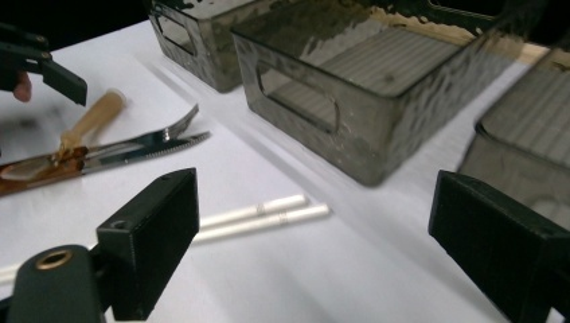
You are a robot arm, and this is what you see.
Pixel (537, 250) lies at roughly 6.0cm from the camera.
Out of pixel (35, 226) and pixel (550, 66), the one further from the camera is pixel (550, 66).
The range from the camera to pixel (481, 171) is 14.2cm.
